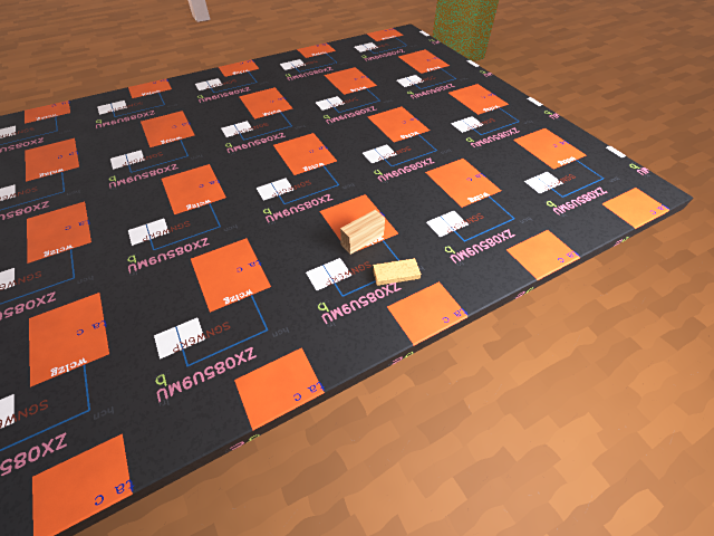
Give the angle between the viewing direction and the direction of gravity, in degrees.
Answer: 38°.
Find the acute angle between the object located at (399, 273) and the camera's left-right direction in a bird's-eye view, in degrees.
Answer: 11°.
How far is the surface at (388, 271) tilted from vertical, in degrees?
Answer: 90°.
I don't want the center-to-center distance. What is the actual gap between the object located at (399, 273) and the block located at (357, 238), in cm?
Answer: 4.3 centimetres.
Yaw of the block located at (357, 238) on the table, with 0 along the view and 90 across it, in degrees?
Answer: 53°.
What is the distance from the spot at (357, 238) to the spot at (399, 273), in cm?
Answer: 8.1 centimetres.
